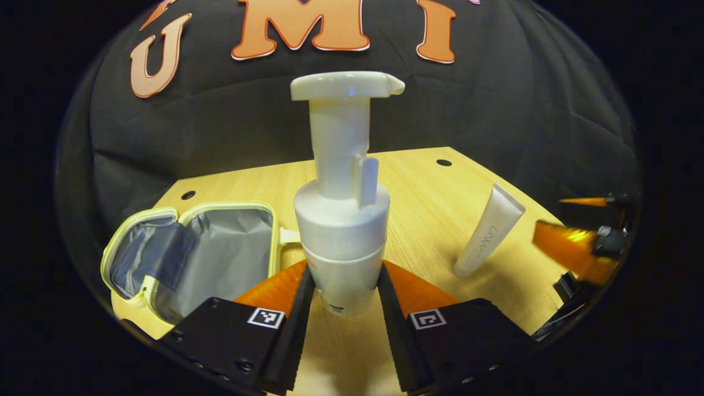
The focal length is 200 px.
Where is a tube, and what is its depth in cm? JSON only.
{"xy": [487, 230], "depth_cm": 19.2}
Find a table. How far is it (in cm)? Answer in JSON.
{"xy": [421, 202], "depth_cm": 45.0}
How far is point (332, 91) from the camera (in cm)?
6.0
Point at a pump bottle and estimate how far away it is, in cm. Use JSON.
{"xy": [341, 216], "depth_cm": 7.8}
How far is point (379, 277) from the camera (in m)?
0.12
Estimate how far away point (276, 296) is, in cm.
8.6
